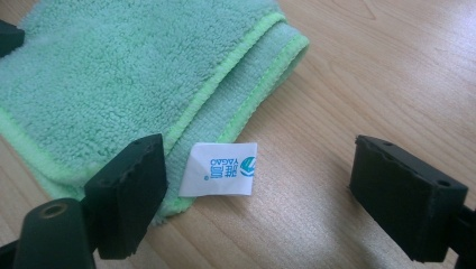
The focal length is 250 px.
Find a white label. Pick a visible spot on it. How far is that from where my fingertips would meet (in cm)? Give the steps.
Where the fingertips would meet: at (256, 148), depth ~ 11.2 cm
White label: at (219, 174), depth ~ 8.3 cm
Ahead = object depth - fingertip depth = 8.3 - 11.2 = -2.9 cm
Right of the fingertips ~ -1.5 cm
Down from the fingertips ~ 0.7 cm
Total distance = sqrt(ahead**2 + right**2 + down**2) = sqrt((-2.9)**2 + (-1.5)**2 + 0.7**2) = 3.3 cm
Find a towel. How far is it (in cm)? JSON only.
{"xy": [129, 70], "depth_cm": 9.9}
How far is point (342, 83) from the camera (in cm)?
12.7
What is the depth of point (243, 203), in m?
0.10
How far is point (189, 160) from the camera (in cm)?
8.6
